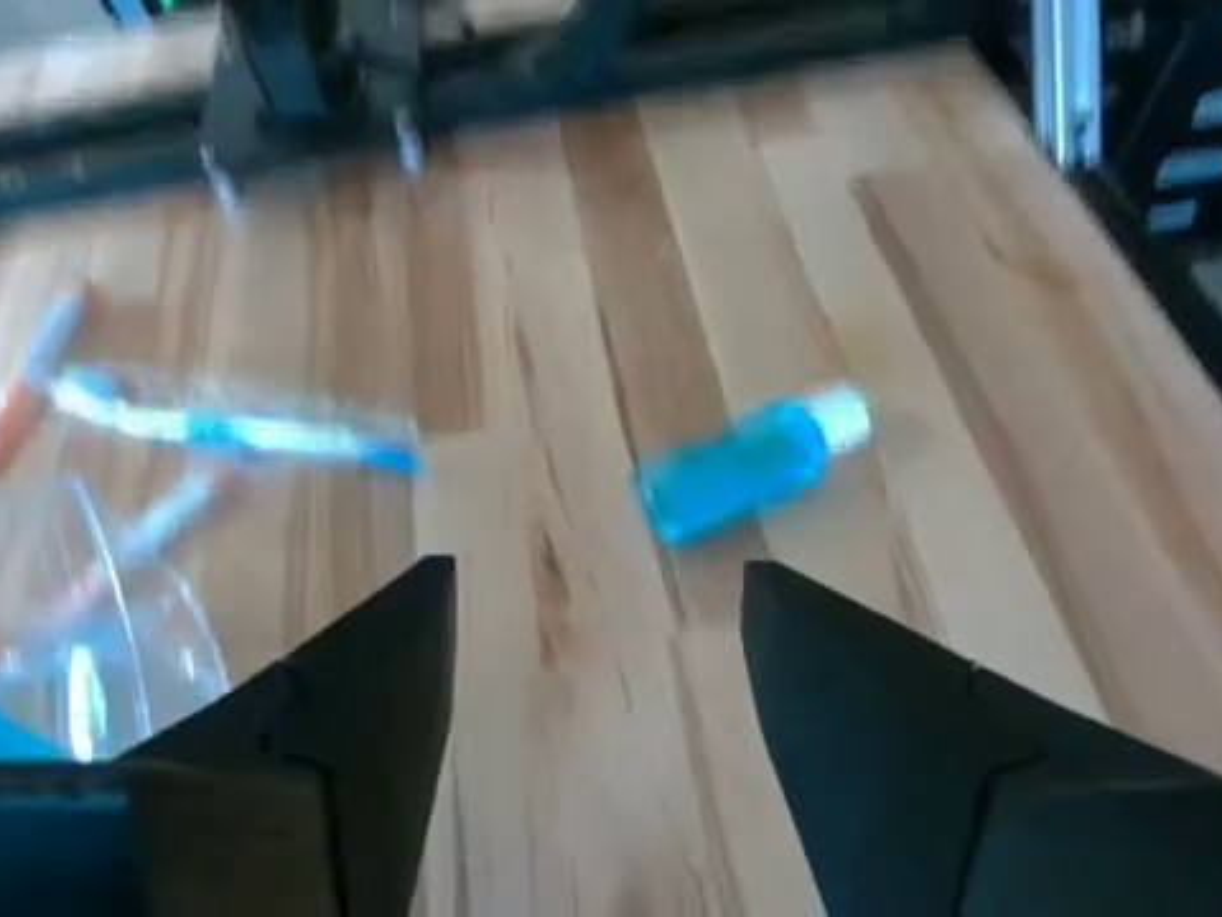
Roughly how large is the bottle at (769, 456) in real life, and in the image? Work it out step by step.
Actual size ≈ 9.1 cm
Edge pixels: (650, 516), (867, 407)
Size in the image = √((867 − 650)² + (516 − 407)²) = 243 px
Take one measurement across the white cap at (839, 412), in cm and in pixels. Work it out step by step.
Actual size ≈ 2.5 cm
Edge pixels: (828, 390), (857, 449)
Size in the image = √((857 − 828)² + (449 − 390)²) = 66 px
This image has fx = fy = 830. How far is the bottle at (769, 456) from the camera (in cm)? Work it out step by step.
Distance = focal length × actual size ÷ size in the image = 830 × 9.1 ÷ 243 = 31.1 cm
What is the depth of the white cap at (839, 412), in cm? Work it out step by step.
Distance = focal length × actual size ÷ size in the image = 830 × 2.5 ÷ 66 = 31.4 cm
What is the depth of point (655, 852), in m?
0.255
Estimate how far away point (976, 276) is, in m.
0.361
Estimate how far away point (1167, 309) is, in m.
0.338
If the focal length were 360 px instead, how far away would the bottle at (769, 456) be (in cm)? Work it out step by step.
Distance = focal length × actual size ÷ size in the image = 360 × 9.1 ÷ 243 = 13.5 cm
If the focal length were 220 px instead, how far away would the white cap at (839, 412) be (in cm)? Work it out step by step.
Distance = focal length × actual size ÷ size in the image = 220 × 2.5 ÷ 66 = 8.3 cm
